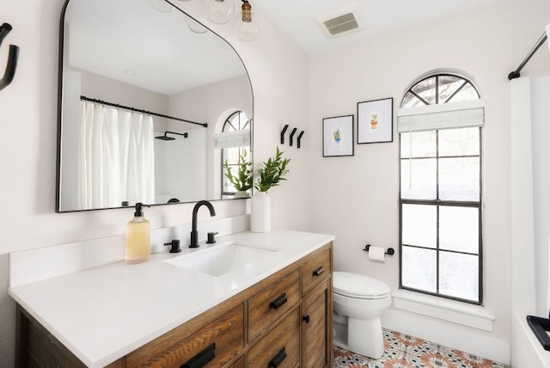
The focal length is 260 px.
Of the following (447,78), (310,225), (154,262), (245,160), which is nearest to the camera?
(154,262)

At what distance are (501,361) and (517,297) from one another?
511 mm

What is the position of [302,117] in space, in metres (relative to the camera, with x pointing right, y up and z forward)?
(0.27, 0.66, 2.56)

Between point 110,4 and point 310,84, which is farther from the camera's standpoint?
point 310,84

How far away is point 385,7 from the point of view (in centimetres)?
194

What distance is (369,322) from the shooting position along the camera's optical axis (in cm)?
188

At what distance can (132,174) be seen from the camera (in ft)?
3.87

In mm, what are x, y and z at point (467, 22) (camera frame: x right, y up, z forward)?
(1469, 1227, 1974)

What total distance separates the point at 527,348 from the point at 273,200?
1791 millimetres

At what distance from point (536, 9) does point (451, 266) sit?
1915mm

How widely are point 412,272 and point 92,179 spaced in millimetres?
2392

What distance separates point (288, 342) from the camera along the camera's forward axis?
3.96 ft

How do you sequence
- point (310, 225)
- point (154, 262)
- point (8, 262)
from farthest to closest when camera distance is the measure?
point (310, 225)
point (154, 262)
point (8, 262)

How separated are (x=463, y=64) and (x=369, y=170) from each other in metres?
1.06

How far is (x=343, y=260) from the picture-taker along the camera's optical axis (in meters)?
2.44

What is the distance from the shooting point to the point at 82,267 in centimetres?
98

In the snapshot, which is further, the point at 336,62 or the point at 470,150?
the point at 336,62

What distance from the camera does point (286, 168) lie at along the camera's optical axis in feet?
7.59

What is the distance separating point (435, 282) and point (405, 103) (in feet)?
5.04

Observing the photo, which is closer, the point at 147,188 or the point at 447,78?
the point at 147,188

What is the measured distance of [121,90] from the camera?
1.15 metres

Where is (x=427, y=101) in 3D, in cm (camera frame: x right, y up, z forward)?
(129, 69, 219)

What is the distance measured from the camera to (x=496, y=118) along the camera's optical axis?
6.13ft
